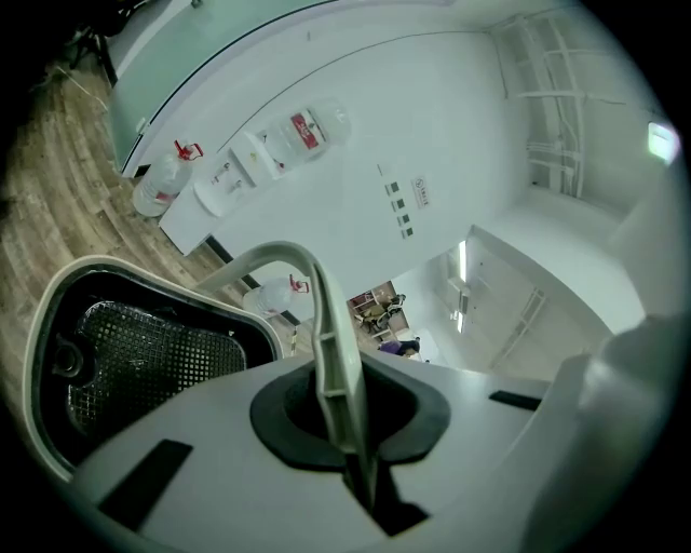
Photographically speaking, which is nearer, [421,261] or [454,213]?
[454,213]

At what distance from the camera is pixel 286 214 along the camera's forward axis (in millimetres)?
1022

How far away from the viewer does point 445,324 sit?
4938 millimetres

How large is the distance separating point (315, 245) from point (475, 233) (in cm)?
147.6

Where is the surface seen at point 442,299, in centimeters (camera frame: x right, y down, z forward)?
(311.5, 81.6, 470.4)

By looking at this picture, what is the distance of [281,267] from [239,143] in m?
0.886

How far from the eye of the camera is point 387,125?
2.543 ft

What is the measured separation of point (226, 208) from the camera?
0.704 meters

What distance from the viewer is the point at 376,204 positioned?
3.517 ft

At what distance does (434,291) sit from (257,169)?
206.19 inches

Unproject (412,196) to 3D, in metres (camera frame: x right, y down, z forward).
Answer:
(0.498, -0.568, 1.064)

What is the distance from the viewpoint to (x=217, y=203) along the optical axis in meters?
0.674

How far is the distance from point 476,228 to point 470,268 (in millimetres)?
2301

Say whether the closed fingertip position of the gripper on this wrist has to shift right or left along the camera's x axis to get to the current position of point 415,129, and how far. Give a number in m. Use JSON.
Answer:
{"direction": "right", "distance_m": 0.448}

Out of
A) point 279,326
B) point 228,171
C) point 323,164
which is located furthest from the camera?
point 279,326

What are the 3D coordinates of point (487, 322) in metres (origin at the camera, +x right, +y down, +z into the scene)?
(3.832, 1.295, 3.439)

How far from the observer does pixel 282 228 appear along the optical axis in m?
1.074

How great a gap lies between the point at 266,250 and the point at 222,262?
4.425 feet

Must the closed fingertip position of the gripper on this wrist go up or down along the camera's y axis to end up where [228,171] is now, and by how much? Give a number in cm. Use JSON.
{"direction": "up", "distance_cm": 54.1}

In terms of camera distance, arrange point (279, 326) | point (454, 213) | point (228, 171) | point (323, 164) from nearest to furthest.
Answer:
1. point (228, 171)
2. point (323, 164)
3. point (454, 213)
4. point (279, 326)

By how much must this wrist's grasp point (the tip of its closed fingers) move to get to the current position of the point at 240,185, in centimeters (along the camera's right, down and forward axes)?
(-50.8, -48.2, 53.9)

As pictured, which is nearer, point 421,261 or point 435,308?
point 421,261

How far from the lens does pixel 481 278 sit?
3127 mm

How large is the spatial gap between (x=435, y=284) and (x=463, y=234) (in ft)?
11.844

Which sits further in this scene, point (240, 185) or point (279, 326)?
point (279, 326)

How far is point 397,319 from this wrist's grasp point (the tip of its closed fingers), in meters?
5.481

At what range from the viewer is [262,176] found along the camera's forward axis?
647mm
